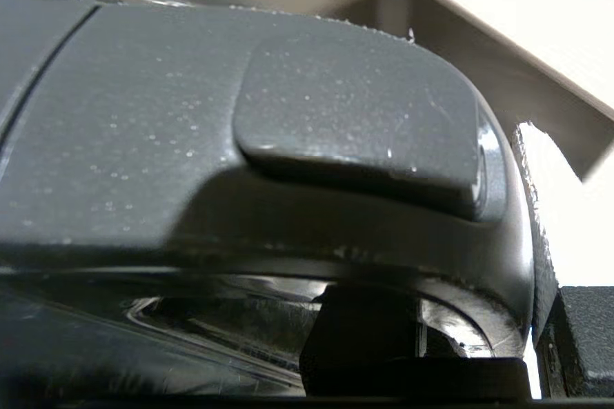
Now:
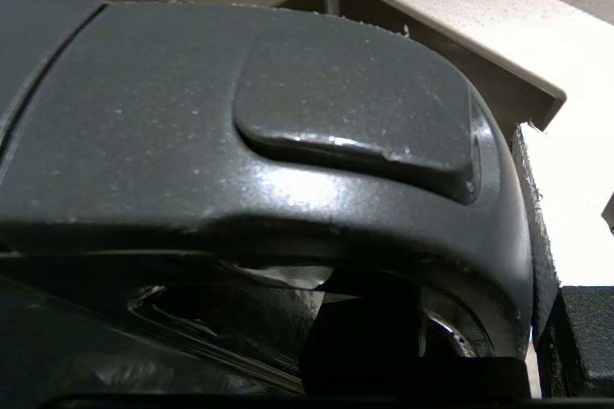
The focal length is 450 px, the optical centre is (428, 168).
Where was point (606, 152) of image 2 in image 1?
out of view
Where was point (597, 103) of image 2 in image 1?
out of view
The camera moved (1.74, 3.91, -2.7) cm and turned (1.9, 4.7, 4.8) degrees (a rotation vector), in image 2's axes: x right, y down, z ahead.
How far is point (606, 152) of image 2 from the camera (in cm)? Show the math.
Same point in image 1: out of view, so can't triangulate
Depth by eye ≈ 52.0 cm
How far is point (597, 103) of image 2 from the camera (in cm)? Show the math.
Same point in image 1: out of view, so can't triangulate
Depth by eye ≈ 56.0 cm
